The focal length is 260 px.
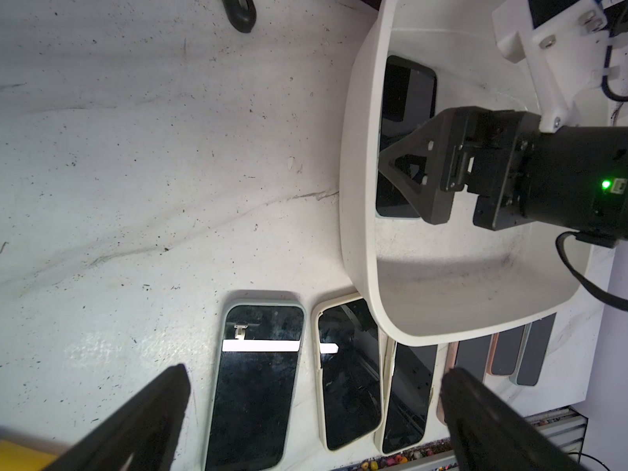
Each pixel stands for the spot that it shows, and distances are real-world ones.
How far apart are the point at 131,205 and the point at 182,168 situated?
42 mm

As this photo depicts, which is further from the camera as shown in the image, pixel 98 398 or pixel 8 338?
pixel 98 398

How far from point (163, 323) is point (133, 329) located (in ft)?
0.06

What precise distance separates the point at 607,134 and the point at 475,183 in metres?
0.07

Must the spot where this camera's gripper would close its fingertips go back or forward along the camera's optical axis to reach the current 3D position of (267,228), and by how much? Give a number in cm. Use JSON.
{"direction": "forward", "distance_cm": 13.8}

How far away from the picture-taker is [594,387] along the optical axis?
22.78 inches

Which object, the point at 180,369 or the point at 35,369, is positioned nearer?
the point at 180,369

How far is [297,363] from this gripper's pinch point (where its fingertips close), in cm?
17.1

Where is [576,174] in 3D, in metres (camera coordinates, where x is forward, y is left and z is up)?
(0.147, -0.150, 0.033)

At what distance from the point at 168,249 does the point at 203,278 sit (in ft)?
0.11

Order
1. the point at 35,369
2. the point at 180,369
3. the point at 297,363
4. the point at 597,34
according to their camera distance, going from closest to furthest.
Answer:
the point at 180,369 < the point at 597,34 < the point at 35,369 < the point at 297,363

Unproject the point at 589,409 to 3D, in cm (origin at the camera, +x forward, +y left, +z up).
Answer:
(58.3, -61.8, -36.5)

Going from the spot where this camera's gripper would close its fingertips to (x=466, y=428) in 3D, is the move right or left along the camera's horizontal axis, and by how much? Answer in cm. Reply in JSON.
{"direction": "right", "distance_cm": 4.9}

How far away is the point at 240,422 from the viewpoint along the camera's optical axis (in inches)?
9.37

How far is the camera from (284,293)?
0.25 metres

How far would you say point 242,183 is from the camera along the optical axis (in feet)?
0.72

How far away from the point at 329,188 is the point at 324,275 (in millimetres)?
81

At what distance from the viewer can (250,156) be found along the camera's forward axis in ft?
0.72

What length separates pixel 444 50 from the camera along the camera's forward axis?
0.28 metres

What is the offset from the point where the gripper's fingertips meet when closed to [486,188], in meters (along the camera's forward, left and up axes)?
(0.068, -0.107, 0.077)

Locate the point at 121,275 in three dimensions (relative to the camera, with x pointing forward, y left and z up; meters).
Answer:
(0.193, 0.138, -0.027)

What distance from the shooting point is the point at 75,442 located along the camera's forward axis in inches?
7.56

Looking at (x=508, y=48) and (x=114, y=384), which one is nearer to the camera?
(x=508, y=48)

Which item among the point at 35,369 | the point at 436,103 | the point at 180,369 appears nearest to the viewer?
the point at 180,369

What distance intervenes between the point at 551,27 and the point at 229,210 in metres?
0.24

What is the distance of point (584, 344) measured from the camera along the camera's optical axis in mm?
547

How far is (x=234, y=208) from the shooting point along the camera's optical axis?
22.1 centimetres
